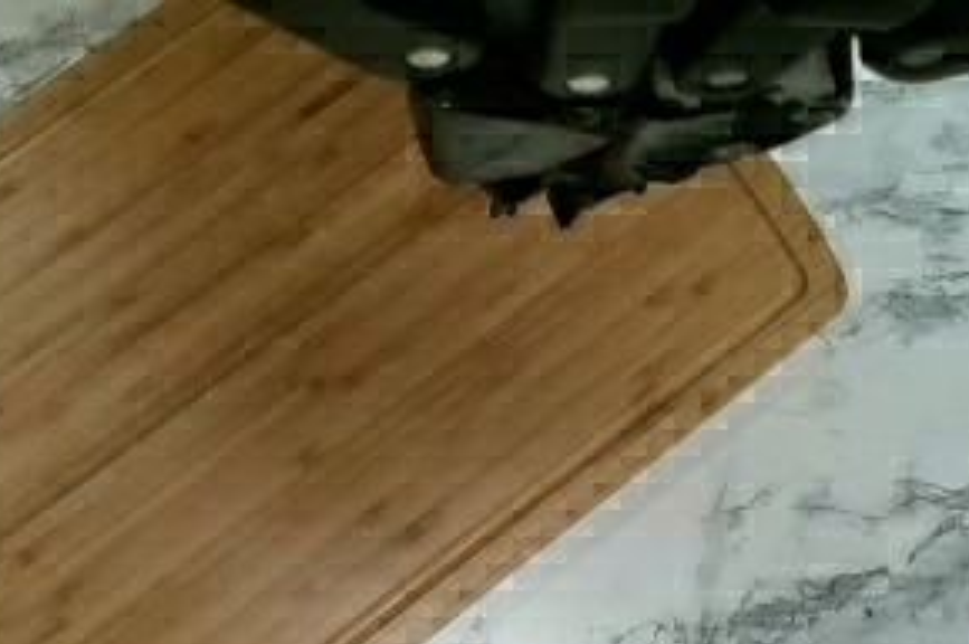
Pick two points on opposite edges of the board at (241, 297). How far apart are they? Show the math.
True size ~ 29.4 cm
Edges: (69, 68), (470, 602)
Apparent size = sqrt((470 - 69)**2 + (602 - 68)**2) = 668 px
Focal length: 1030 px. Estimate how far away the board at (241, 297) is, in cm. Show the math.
Depth = focal length * true size / apparent size = 1030 * 29.4 / 668 = 45.3 cm
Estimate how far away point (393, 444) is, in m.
0.428
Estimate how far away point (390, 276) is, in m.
0.442
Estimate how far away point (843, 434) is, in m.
0.442
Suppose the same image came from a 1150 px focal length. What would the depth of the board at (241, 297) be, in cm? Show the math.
Depth = focal length * true size / apparent size = 1150 * 29.4 / 668 = 50.6 cm
